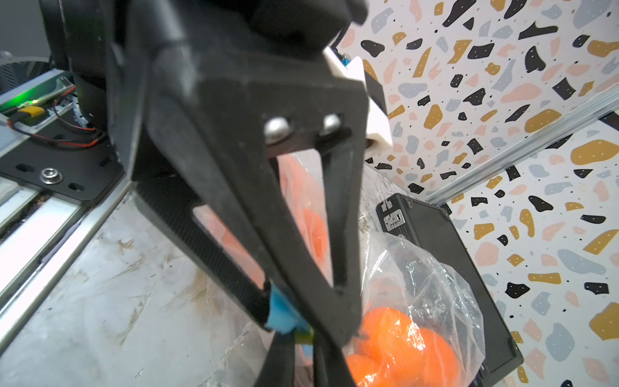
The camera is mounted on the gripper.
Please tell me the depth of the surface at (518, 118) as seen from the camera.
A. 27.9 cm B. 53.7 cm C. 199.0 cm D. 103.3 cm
B. 53.7 cm
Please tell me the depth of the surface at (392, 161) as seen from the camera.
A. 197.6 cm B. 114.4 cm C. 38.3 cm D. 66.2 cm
D. 66.2 cm
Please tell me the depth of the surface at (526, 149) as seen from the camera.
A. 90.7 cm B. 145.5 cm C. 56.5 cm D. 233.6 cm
C. 56.5 cm
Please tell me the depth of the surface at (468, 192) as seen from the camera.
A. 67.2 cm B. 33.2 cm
A. 67.2 cm
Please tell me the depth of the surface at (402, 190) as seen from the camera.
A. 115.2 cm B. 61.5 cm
B. 61.5 cm
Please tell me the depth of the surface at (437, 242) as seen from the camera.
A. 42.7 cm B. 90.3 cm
A. 42.7 cm
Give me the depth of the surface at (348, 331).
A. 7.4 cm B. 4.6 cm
A. 7.4 cm
